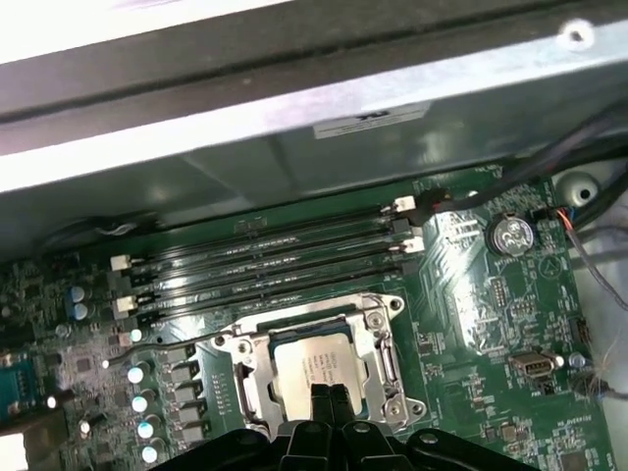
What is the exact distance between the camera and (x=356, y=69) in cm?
5.7

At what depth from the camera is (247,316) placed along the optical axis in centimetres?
20.3

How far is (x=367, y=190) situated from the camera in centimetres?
20.3

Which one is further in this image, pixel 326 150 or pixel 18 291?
pixel 18 291

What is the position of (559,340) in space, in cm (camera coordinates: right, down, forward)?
(12.9, 5.3, 20.2)

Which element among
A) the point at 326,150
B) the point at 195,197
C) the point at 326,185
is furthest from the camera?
the point at 326,185

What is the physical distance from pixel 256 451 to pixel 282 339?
3.85 inches

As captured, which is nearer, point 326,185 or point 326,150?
point 326,150

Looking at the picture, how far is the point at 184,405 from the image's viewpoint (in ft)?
0.654

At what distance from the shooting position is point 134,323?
18.5cm

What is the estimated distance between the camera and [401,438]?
7.86 inches

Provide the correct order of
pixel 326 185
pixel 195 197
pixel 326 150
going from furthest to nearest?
pixel 326 185 > pixel 195 197 > pixel 326 150

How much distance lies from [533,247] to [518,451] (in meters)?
0.107

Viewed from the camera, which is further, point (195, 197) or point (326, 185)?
point (326, 185)

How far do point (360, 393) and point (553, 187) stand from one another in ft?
0.488

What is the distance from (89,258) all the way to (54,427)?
0.087 meters

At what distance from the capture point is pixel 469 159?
19.5cm

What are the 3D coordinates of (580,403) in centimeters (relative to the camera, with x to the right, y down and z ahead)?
(13.9, 8.6, 20.1)

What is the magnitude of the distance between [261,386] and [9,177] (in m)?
0.158

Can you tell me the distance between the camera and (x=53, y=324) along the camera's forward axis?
205 mm

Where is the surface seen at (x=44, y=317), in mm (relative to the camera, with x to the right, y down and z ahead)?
(-144, 41, 205)

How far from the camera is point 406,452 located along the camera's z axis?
0.334 ft

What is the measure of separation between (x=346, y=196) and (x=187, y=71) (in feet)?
0.496
